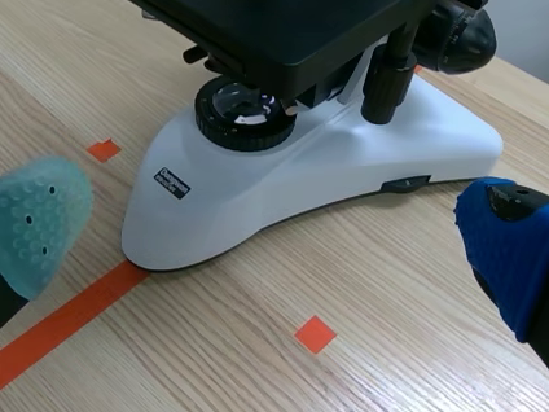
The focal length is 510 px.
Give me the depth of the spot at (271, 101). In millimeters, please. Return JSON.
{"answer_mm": 327}
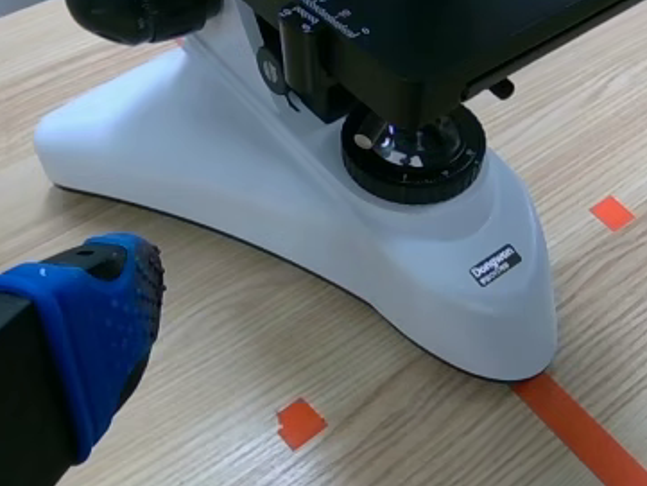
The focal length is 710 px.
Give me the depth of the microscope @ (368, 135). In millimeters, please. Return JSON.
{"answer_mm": 311}
